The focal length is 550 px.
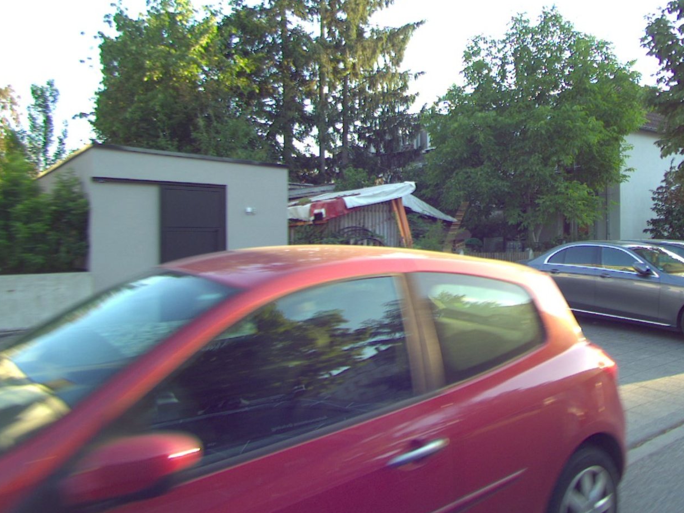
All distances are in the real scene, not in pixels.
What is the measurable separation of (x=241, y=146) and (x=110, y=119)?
4.57m

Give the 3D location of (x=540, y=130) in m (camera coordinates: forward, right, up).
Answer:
(16.35, 6.12, 3.72)

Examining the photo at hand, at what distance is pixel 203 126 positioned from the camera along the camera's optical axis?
61.1 ft

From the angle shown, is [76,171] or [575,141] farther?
[575,141]

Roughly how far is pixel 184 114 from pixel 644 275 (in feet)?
55.1

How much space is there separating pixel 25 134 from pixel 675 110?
59.0 feet

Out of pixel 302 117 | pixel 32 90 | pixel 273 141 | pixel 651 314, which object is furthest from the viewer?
pixel 302 117

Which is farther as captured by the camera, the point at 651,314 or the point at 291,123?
the point at 291,123

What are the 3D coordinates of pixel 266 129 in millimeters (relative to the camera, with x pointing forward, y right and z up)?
(23529, -3110, 5173)

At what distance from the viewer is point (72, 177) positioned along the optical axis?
8.96 metres

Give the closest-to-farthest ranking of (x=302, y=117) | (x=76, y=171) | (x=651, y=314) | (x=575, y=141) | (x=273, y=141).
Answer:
(x=651, y=314), (x=76, y=171), (x=575, y=141), (x=273, y=141), (x=302, y=117)

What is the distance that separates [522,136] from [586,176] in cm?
335

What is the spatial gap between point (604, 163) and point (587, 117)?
1.78 m

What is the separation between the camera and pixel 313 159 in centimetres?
2631

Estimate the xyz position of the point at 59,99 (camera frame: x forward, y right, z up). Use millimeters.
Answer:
(17838, -8568, 4653)

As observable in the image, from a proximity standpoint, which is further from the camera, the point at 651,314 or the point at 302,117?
the point at 302,117

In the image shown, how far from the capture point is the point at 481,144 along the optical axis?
18.0m

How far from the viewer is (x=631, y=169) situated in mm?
21258

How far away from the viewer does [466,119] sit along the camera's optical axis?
666 inches

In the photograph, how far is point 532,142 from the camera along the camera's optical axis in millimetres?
20497

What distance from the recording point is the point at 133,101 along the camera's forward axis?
19695 millimetres

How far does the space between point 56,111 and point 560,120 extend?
617 inches

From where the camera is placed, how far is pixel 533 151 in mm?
16845
